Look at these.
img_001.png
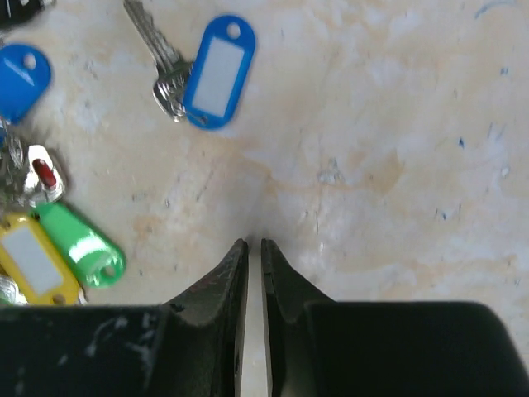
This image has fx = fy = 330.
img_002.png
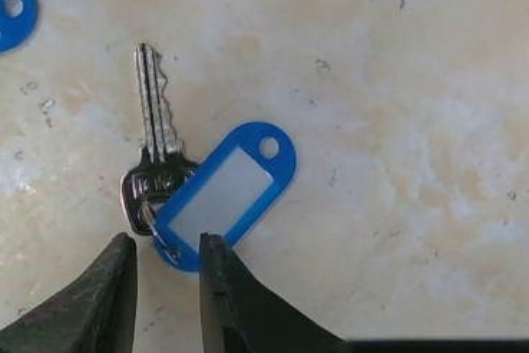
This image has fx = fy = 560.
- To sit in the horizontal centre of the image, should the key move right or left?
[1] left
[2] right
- 2
